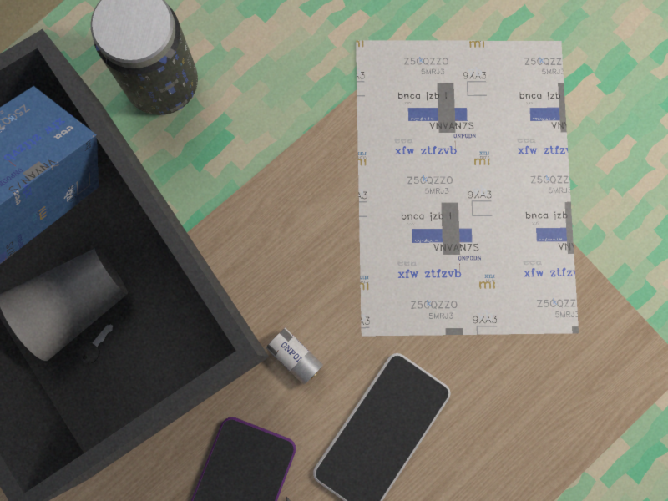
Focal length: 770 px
<question>How far would I have to move to get from the battery @ (294, 356) to the jar @ (145, 53) in a straight line in m?</question>
<answer>Best guess: 0.29 meters.</answer>
<question>What's the camera depth reading for the phone @ (382, 432) in m?</question>
<answer>0.71 meters, roughly.</answer>
<question>Can you estimate how far the phone @ (382, 432) is from pixel (422, 498) in m?</question>
<answer>roughly 0.07 meters</answer>
